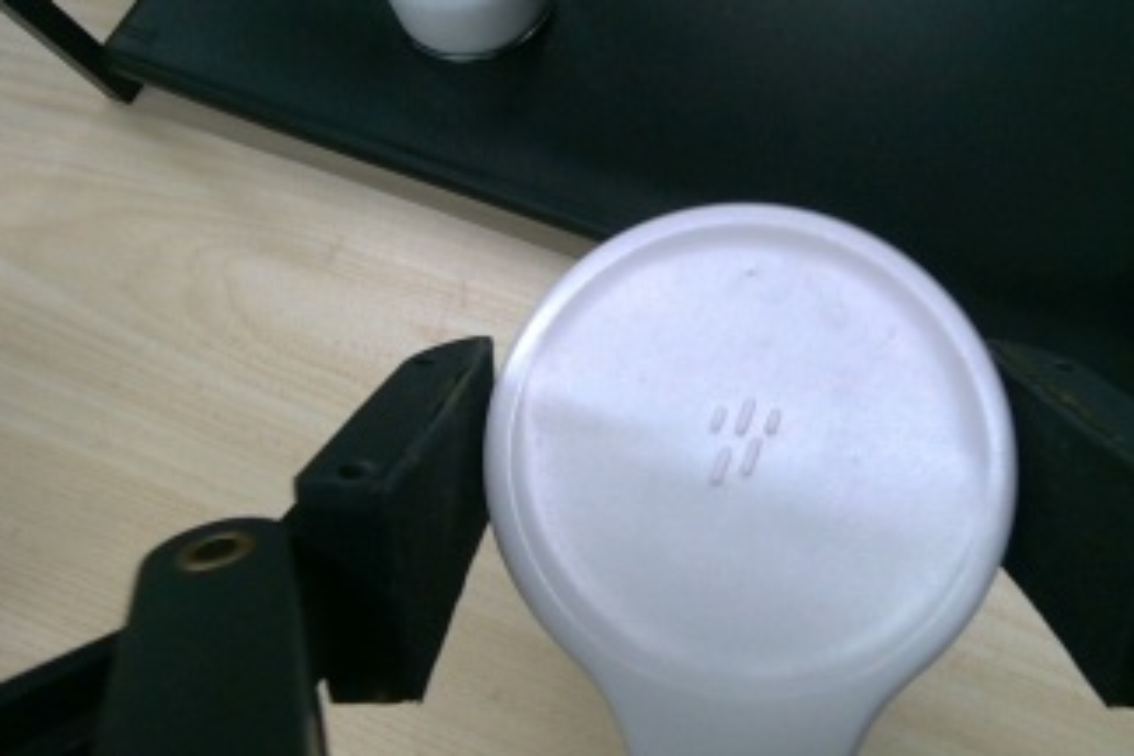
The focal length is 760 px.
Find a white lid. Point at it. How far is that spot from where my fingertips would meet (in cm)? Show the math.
Where the fingertips would meet: at (720, 395), depth: about 11.2 cm
White lid: at (750, 484), depth: about 7.4 cm
Ahead = object depth - fingertip depth = 7.4 - 11.2 = -3.8 cm
Right of the fingertips: about 0.0 cm
Down from the fingertips: about 0.6 cm
Distance = sqrt(ahead^2 + right^2 + down^2) = sqrt((-3.8)^2 + 0.0^2 + 0.6^2) = 3.8 cm
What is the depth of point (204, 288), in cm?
23.9
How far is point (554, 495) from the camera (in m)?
0.07
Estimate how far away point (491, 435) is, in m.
0.08
